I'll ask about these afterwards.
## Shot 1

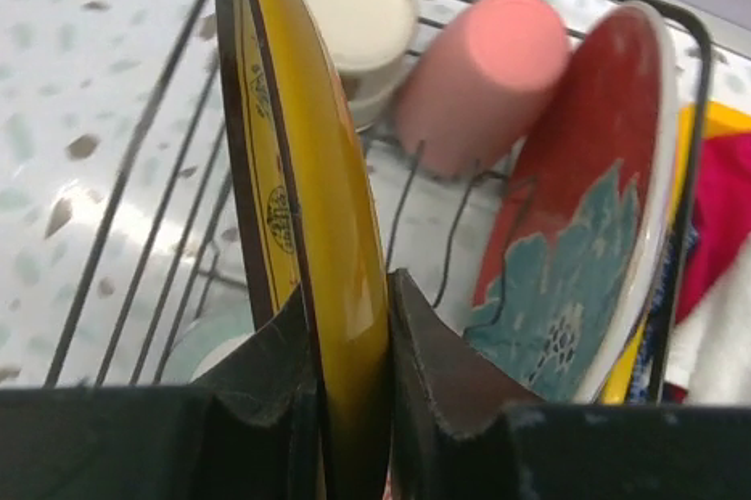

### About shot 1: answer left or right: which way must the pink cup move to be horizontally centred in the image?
Left.

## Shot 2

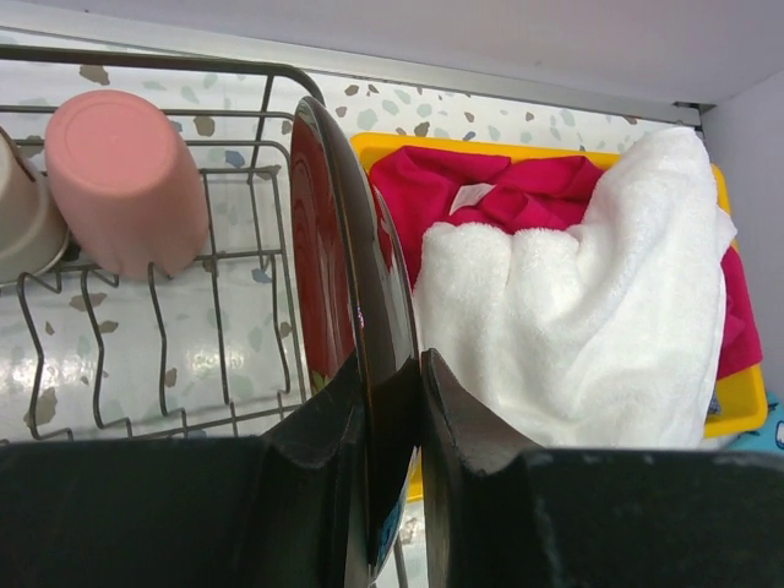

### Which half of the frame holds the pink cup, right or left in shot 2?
Left.

